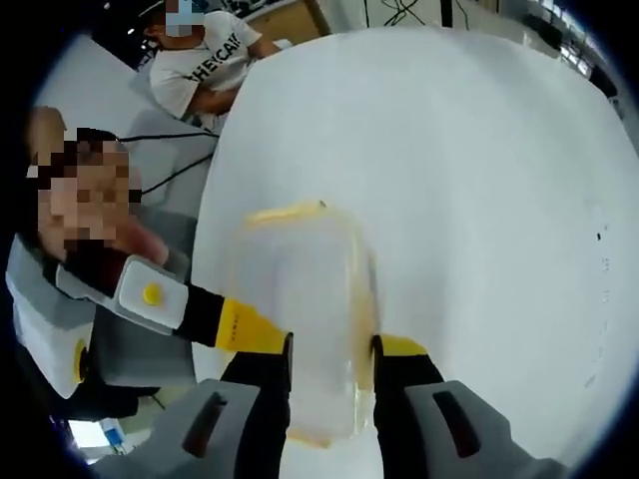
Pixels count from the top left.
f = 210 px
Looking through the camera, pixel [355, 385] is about 6.7 in away.
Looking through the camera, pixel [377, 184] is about 8.1 in away.
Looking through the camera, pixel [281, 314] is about 8.2 in away.
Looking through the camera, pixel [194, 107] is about 20.6 in away.
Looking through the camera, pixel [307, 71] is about 11.4 in away.
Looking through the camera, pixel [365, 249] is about 7.7 in away.
